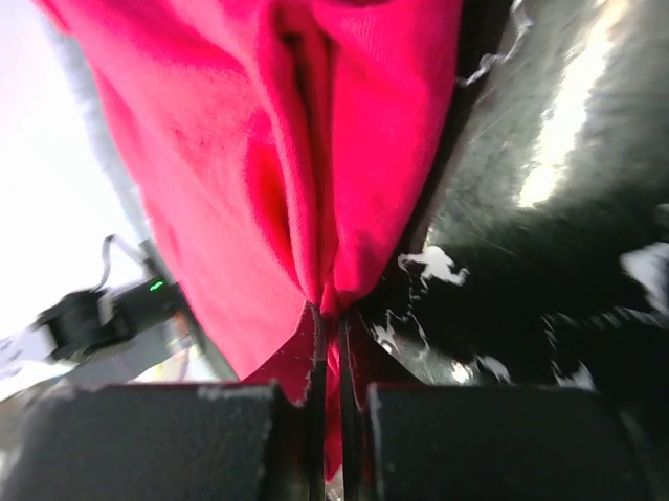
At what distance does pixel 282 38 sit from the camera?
0.319ft

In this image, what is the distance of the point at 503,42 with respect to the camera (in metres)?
0.068

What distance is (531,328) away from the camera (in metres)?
0.088

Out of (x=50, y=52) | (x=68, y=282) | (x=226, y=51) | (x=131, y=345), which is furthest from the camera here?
(x=68, y=282)

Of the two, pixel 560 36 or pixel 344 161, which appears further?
pixel 344 161

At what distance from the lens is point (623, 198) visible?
63mm

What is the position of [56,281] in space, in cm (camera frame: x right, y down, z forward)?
(-54.9, 6.2, 80.5)

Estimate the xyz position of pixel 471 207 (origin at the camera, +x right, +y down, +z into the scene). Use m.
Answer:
(0.029, -0.009, 0.088)

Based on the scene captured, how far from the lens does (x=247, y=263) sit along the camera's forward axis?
0.180 m

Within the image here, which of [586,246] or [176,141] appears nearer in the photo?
[586,246]

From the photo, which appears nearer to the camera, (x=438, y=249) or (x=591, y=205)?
(x=591, y=205)

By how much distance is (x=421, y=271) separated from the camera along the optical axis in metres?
0.110

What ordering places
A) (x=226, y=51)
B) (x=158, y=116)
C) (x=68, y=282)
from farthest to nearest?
(x=68, y=282) → (x=158, y=116) → (x=226, y=51)

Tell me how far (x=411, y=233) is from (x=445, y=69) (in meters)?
0.044

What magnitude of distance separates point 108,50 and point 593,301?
0.184 meters

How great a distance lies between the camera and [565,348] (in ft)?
0.272

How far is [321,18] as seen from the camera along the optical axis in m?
0.085

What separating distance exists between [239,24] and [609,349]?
109 millimetres

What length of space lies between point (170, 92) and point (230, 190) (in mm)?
41

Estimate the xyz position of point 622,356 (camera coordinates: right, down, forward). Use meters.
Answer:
(0.053, 0.019, 0.074)

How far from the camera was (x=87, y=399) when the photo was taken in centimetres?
3.3

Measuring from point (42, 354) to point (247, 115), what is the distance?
50.9 centimetres
